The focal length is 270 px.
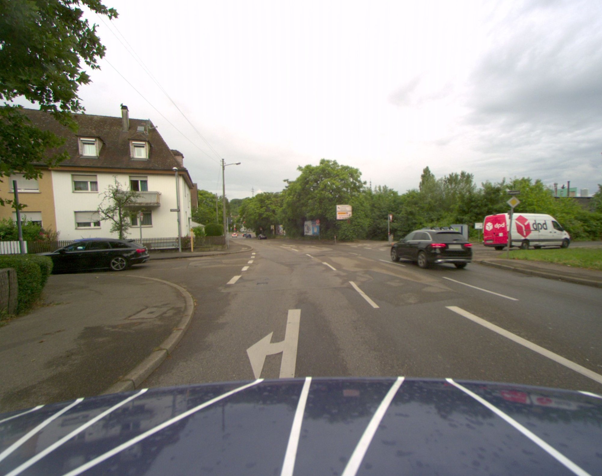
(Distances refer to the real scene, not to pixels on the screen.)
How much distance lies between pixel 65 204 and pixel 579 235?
171ft

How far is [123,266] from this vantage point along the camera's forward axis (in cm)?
1257

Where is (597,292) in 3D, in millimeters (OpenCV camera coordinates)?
(7911, 1449, 7013)

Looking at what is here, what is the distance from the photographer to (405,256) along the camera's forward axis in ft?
42.3

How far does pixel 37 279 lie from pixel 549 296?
11.8 meters

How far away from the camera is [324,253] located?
67.8 ft

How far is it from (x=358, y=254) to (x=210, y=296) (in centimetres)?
1372

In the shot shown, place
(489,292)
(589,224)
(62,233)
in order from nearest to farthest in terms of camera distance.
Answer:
(489,292) < (62,233) < (589,224)

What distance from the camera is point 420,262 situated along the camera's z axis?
11.3 m

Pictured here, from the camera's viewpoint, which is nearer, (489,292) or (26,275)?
(26,275)

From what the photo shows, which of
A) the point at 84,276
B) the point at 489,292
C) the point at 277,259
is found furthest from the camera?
the point at 277,259

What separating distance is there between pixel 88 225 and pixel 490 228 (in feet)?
111

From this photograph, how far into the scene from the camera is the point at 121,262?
1257 centimetres

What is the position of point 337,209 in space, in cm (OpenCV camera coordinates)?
(464, -362, 3427)

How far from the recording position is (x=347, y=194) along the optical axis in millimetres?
36356

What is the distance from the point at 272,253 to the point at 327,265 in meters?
8.80

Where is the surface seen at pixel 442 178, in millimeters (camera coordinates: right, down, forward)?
(21756, -9049, 41243)

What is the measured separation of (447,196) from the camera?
38.9 meters

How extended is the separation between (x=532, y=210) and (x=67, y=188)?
42970 mm

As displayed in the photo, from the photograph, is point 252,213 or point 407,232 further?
point 252,213

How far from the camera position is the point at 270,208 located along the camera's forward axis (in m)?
74.4

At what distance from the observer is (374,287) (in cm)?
818

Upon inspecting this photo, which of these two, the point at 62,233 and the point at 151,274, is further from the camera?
the point at 62,233
